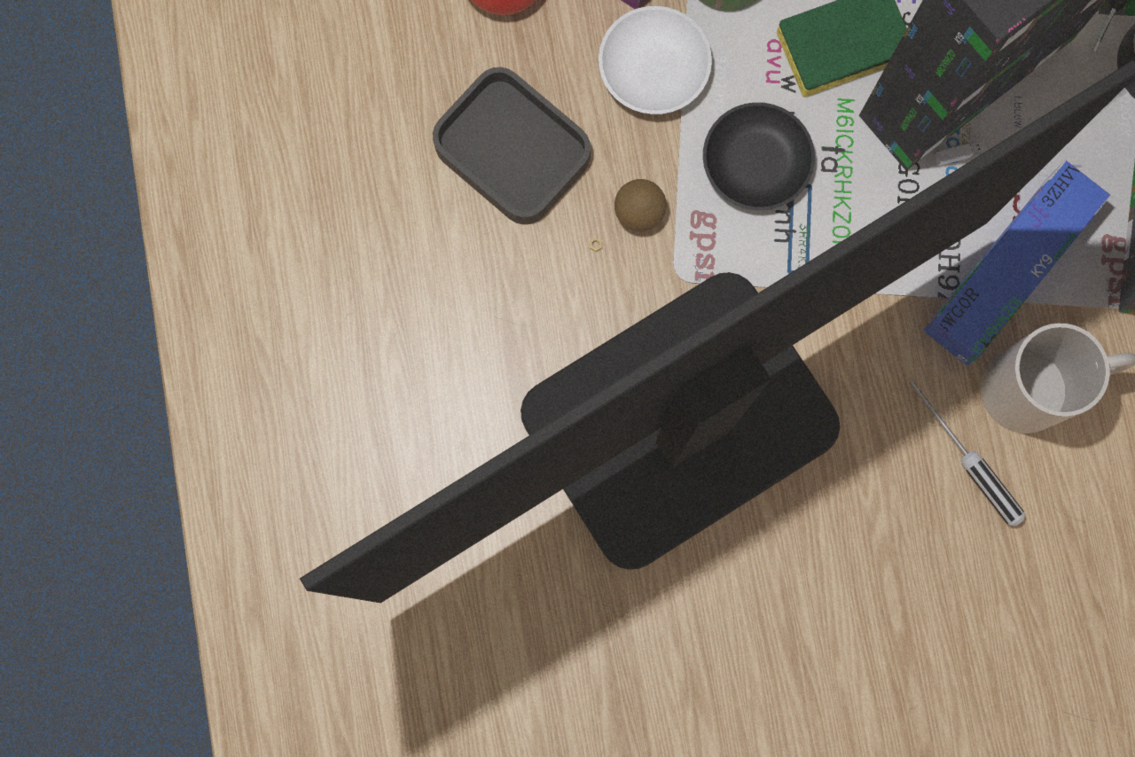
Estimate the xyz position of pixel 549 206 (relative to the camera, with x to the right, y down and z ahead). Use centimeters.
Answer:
(-1.5, -14.2, 130.7)

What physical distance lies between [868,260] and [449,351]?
435 mm

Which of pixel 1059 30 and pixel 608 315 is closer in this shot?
pixel 1059 30

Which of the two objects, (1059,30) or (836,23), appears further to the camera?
(836,23)

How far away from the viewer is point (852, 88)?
4.377ft

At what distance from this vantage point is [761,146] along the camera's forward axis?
1.322 metres

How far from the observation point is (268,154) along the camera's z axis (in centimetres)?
132.9

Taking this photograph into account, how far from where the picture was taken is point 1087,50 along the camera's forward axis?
1.339 meters

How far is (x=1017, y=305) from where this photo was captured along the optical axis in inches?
49.74

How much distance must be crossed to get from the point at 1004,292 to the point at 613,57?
1.225 feet

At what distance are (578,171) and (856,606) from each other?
1.368ft

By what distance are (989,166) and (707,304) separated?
16.81 inches

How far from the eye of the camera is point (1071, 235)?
127.2 centimetres

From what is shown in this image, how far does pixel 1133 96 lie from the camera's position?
1.330 meters

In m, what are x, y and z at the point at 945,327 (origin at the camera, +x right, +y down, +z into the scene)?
(0.300, -0.040, 1.261)

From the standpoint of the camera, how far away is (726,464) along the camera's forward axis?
127.4 cm
